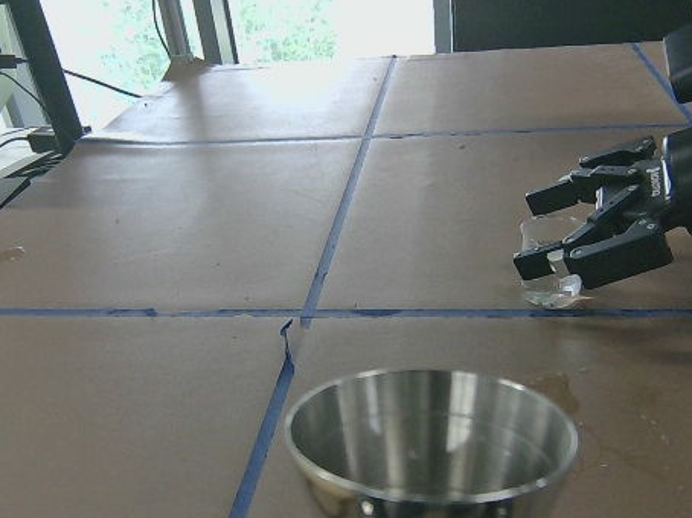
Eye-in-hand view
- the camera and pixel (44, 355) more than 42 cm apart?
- yep
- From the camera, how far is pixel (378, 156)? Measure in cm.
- roughly 85.6 cm
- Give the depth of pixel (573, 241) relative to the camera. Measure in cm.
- roughly 50.0 cm
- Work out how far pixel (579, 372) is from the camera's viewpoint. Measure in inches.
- roughly 18.8 in
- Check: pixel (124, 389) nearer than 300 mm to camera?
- nope
